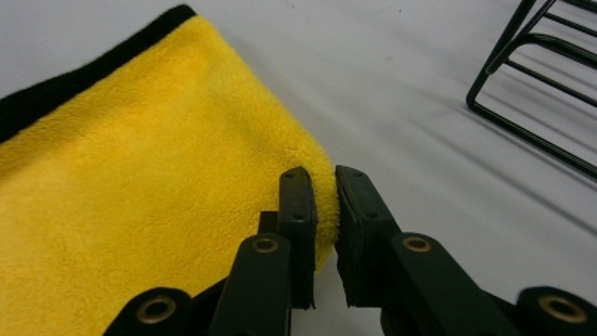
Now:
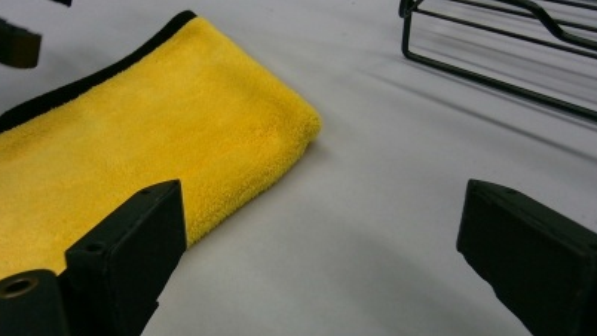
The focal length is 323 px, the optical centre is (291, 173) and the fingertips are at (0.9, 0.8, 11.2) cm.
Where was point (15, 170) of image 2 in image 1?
out of view
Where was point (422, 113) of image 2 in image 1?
[490, 199]
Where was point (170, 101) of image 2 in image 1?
[153, 152]
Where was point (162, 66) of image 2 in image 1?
[145, 88]
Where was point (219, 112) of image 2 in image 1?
[212, 174]
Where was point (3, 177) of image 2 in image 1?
out of view
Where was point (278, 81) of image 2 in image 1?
[297, 126]
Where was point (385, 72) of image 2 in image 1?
[442, 126]
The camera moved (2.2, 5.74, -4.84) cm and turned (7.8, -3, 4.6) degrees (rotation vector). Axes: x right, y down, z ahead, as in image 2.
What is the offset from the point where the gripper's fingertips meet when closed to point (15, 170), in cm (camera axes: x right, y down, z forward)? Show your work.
In image 1: out of view, so can't triangulate
Depth ≈ 19.7 cm
Right of the camera ≈ -17.0 cm
Down from the camera ≈ -0.2 cm
Offset = (right, down, depth) − fingertips = (-17.0, -0.2, 19.7) − (0.9, 0.8, 11.2) = (-17.9, -1.0, 8.5) cm
Between the fingers? no
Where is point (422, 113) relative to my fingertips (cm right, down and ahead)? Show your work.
In image 1: (490, 199)
Lens distortion: small
Corrected for the turn = (490, 199) rotated by (-7.8, 3, -4.6) degrees = (521, 228)
Parallax in y = 228 − 113 = 115 px
Pixels from centre = 228 − 173 = 55 px
Depth = (focal length × move down − pixels from centre × move ahead) / parallax = (323 × 5.74 − 55 × (-4.84)) / 115 = (1854.02 − (-266.2)) / 115 = 2120.22 / 115 = 18.4 cm
Right of the camera = (x − centre x) × depth / focal length = (422 − 291) × 18.4 / 323 = 7.5 cm
Down from the camera = (y − centre y) × depth / focal length = (113 − 173) × 18.4 / 323 = -3.4 cm
Offset = (right, down, depth) − fingertips = (7.5, -3.4, 18.4) − (0.9, 0.8, 11.2) = (6.6, -4.2, 7.2) cm
Between the fingers? no
